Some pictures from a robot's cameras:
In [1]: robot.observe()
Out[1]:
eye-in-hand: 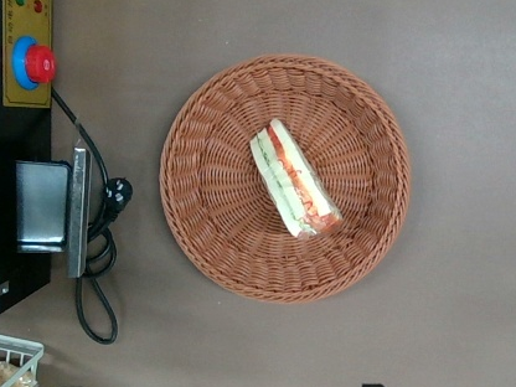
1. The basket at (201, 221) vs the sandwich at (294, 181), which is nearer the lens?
The sandwich
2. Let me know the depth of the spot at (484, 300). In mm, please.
614 millimeters
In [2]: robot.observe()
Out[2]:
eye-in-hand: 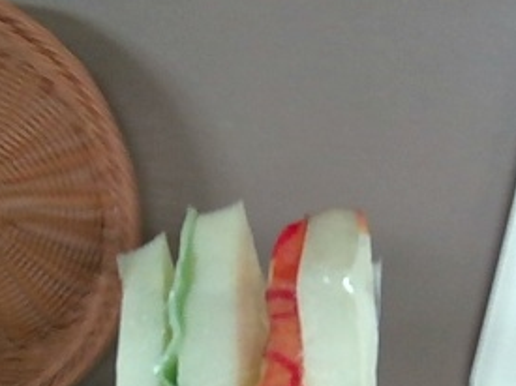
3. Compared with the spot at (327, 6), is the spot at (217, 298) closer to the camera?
Yes
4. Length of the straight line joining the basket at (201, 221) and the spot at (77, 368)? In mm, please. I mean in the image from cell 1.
286 millimeters
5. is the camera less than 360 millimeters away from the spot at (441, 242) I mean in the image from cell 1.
No
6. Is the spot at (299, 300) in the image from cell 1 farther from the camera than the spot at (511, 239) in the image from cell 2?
Yes
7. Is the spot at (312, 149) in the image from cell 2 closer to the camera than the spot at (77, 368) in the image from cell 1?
Yes
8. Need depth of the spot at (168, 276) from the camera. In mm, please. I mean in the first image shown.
648 millimeters
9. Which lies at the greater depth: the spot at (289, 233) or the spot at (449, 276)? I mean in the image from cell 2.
The spot at (449, 276)
